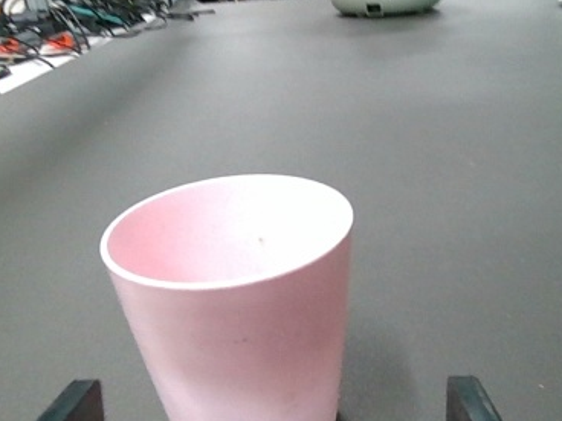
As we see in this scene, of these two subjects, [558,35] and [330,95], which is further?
[558,35]

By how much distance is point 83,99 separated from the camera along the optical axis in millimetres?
748

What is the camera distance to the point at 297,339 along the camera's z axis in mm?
165

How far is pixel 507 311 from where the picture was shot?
0.259 meters

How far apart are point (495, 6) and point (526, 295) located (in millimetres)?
1108

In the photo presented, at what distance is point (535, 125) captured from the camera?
488 mm

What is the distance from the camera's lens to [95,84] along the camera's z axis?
0.824 m

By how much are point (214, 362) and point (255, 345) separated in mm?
13

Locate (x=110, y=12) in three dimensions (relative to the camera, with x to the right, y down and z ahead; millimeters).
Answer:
(-412, -482, 1449)

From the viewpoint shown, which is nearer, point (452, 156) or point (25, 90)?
point (452, 156)

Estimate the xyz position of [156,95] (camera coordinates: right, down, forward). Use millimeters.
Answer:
(-151, -141, 729)

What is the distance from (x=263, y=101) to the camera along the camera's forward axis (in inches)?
25.48

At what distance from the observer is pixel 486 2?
1.308 meters

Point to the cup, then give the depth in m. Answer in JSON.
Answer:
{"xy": [229, 321], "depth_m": 0.155}

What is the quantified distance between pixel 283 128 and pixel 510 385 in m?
0.369

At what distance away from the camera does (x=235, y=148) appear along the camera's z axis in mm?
510

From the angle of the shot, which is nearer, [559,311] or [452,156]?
[559,311]

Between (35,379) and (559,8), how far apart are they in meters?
1.191
